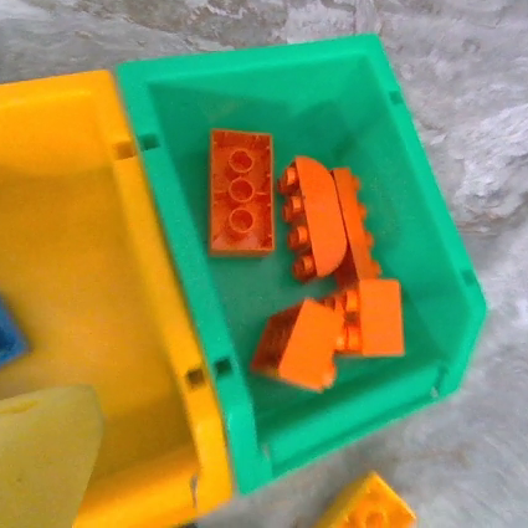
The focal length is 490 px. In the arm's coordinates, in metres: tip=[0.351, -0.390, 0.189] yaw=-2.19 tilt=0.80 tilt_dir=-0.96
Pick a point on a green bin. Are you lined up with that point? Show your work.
Green bin: pixel (339, 106)
Spot straight below the gripper: (257, 398)
Offset right in the picture ≈ 0.045 m
Offset up in the picture ≈ 0.149 m
Picture right, in the arm's axes = (cos(yaw), sin(yaw)) = (cos(-2.19), sin(-2.19)) = (-0.580, -0.814)
Picture up, in the arm's axes = (-sin(yaw), cos(yaw)) = (0.814, -0.580)
Move = offset right × picture right + offset up × picture up = 0.045 × (-0.580, -0.814) + 0.149 × (0.814, -0.580) = (0.095, -0.123) m
New position = tip + move = (0.351, -0.390) + (0.095, -0.123) = (0.446, -0.513) m
Distance to move = √(0.095² + (-0.123)²) = 0.155 m
Lined up (within 0.02 m)? 0.155 ≥ 0.02, so no
